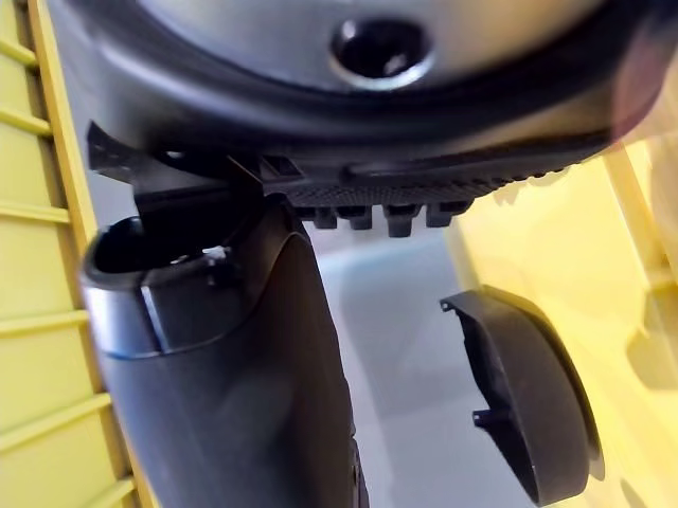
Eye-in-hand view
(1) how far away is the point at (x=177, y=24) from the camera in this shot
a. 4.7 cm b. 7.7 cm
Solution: a.
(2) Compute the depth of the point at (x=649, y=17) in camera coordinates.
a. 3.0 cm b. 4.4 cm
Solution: b.
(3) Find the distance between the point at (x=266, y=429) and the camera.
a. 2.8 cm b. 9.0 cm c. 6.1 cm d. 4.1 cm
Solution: c.
